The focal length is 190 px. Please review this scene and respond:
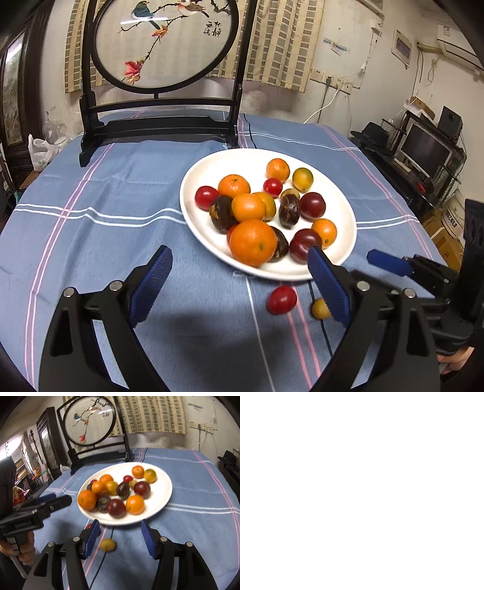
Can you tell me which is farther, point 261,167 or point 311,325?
point 261,167

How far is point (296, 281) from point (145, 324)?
0.168m

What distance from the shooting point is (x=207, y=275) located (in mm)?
184

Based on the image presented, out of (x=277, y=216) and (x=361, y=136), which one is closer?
(x=277, y=216)

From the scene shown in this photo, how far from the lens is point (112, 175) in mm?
273

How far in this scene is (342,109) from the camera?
104.1 centimetres

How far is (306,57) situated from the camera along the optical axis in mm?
715

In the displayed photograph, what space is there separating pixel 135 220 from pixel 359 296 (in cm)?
24.9

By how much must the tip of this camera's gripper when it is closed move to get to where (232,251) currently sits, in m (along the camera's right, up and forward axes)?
(-0.006, -0.012, 0.030)

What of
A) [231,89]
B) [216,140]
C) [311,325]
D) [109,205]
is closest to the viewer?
[311,325]

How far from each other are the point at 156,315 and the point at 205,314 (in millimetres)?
49

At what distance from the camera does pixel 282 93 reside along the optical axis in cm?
97.5

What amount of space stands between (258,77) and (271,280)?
0.990m

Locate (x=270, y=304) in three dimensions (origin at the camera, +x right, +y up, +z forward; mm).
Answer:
(30, -102, 157)

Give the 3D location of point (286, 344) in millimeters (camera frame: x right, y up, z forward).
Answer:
(46, -144, 136)

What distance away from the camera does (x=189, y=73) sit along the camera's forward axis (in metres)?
0.301

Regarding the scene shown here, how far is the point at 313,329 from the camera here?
148 millimetres

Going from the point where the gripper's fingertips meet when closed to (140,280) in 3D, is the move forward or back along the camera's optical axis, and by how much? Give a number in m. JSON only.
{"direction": "back", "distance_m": 0.057}

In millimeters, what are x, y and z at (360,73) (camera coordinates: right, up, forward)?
(842, 866, 858)

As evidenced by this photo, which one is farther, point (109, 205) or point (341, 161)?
point (341, 161)

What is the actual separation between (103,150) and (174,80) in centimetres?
22.2

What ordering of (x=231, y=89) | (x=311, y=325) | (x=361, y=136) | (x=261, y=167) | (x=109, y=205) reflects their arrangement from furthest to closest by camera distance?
(x=361, y=136) → (x=231, y=89) → (x=261, y=167) → (x=109, y=205) → (x=311, y=325)

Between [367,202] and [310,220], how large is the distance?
18.8 centimetres

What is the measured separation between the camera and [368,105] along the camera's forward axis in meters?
1.015

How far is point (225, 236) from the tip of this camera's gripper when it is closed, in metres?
0.090

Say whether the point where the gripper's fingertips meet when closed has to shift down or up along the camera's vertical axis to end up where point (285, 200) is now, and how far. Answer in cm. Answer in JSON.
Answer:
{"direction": "up", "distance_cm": 3.2}

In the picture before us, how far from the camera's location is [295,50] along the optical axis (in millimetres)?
704
